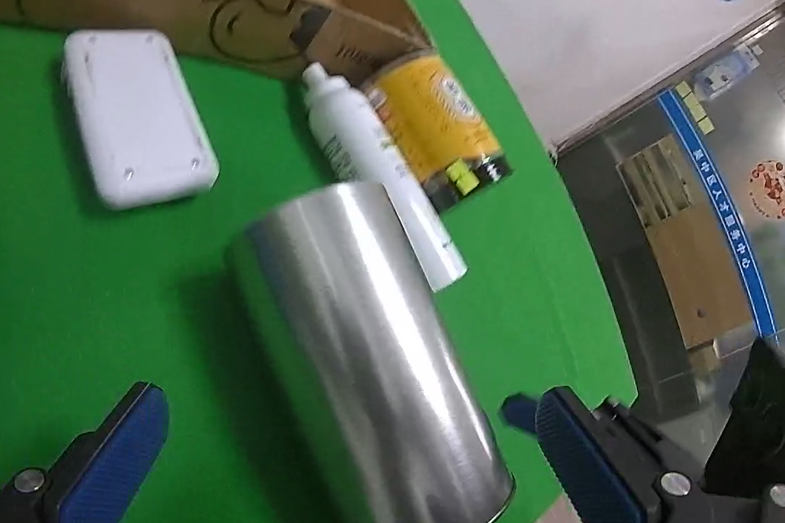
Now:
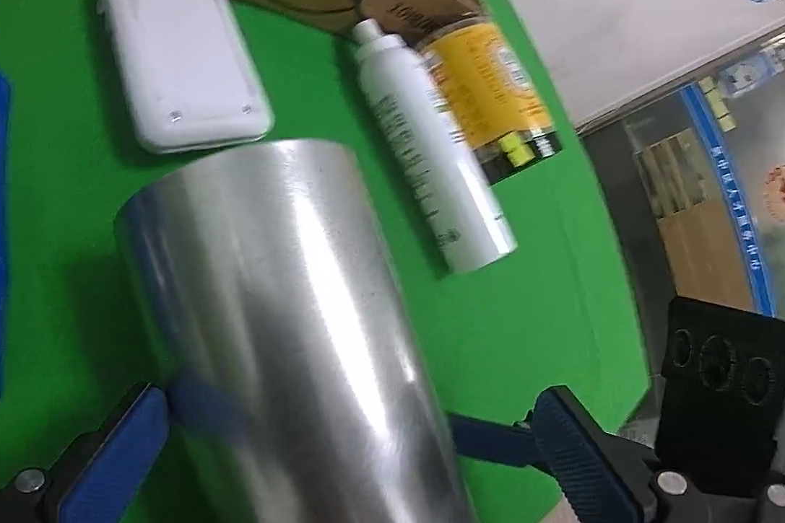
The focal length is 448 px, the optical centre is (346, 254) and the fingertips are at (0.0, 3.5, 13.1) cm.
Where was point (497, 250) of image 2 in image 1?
[449, 275]
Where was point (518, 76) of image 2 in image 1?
[463, 105]
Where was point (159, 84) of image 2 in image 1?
[114, 144]
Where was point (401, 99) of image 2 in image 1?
[347, 139]
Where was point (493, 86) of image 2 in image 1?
[438, 118]
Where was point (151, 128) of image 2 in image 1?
[108, 185]
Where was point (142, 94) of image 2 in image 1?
[100, 154]
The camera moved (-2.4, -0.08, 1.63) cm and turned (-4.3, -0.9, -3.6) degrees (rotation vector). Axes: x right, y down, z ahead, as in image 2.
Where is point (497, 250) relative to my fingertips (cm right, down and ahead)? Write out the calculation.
Same point in image 1: (449, 275)
Lens distortion: too large to triangulate
Depth: about 27.0 cm
Right of the camera: about 9.4 cm
Down from the camera: about -0.2 cm
From the fingertips = (right, down, depth) - fingertips = (9.4, -0.2, 27.0) - (0.0, 3.5, 13.1) = (9.4, -3.7, 13.9) cm
Between the fingers? no
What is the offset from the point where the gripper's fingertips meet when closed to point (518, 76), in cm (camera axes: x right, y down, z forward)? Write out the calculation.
Same point in image 1: (463, 105)
Lens distortion: too large to triangulate
Depth: about 28.5 cm
Right of the camera: about 12.3 cm
Down from the camera: about -12.7 cm
From the fingertips = (right, down, depth) - fingertips = (12.3, -12.7, 28.5) - (0.0, 3.5, 13.1) = (12.3, -16.2, 15.4) cm
Between the fingers? no
